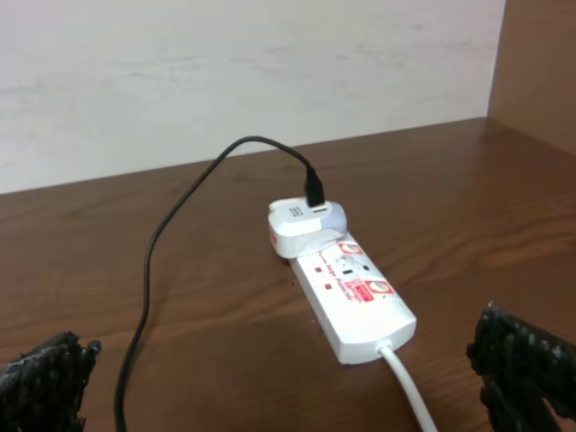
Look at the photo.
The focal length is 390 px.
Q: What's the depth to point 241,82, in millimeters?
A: 562 mm
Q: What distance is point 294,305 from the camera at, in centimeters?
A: 33.5 cm
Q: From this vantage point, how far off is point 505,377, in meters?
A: 0.084 m
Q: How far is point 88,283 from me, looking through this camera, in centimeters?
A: 36.7 cm
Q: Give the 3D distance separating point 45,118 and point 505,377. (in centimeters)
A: 59.2 cm
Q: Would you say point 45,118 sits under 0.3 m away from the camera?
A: no
